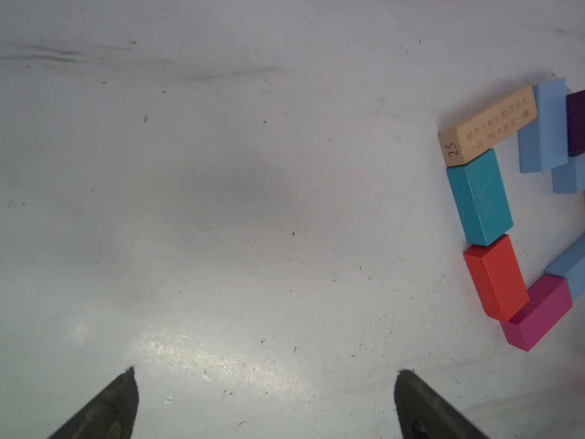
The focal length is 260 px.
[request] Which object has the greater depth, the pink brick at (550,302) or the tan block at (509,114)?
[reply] The pink brick is further.
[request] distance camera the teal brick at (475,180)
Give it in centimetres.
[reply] It's roughly 18.1 centimetres from the lens.
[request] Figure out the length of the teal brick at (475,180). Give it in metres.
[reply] About 0.059 metres.
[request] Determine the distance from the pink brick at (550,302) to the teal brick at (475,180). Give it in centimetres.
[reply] approx 13.1 centimetres
